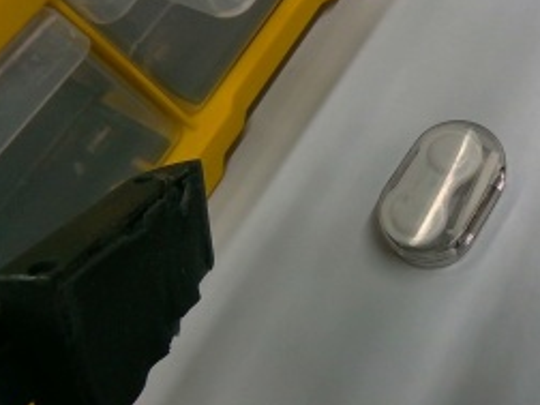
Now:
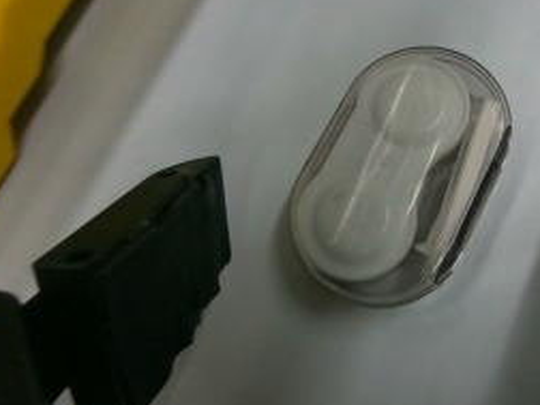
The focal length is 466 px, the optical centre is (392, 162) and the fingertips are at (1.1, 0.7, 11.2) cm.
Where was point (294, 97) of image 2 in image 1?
[382, 148]
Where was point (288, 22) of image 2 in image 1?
[381, 104]
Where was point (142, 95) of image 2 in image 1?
[294, 144]
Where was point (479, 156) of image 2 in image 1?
[485, 181]
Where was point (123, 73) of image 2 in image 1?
[284, 131]
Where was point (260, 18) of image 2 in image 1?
[364, 101]
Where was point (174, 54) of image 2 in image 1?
[313, 121]
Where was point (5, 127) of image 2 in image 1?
[222, 158]
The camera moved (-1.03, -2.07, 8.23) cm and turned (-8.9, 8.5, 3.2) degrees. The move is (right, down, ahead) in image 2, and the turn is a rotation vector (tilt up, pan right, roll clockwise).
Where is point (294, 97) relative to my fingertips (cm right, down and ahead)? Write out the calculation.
Match in image 1: (382, 148)
Lens distortion: small
With the camera's turn undone = (382, 148) rotated by (8.9, -8.5, -3.2) degrees = (308, 76)
Disparity in y = 76 − 97 = -21 px
Pixels from centre = 76 − 162 = -86 px
Depth = (focal length × move down − pixels from centre × move ahead) / disparity = (466 × (-2.07) − (-86) × 8.23) / (-21) = (-964.62 − (-707.78)) / (-21) = -256.84 / (-21) = 12.2 cm
Right of the camera = (x − centre x) × depth / focal length = (294 − 392) × 12.2 / 466 = -2.6 cm
Down from the camera = (y − centre y) × depth / focal length = (97 − 162) × 12.2 / 466 = -1.7 cm
Offset = (right, down, depth) − fingertips = (-2.6, -1.7, 12.2) − (1.1, 0.7, 11.2) = (-3.7, -2.4, 1.0) cm
Between the fingers? no
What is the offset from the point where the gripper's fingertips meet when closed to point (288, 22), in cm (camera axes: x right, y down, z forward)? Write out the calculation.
Match in image 1: (381, 104)
Lens distortion: small, but the point shifts too little to triangulate reliably
Depth by eye ≈ 13.7 cm
Right of the camera = (x − centre x) × depth / focal length = (288 − 392) × 13.7 / 466 = -3.1 cm
Down from the camera = (y − centre y) × depth / focal length = (22 − 162) × 13.7 / 466 = -4.1 cm
Offset = (right, down, depth) − fingertips = (-3.1, -4.1, 13.7) − (1.1, 0.7, 11.2) = (-4.2, -4.8, 2.5) cm
Between the fingers? no
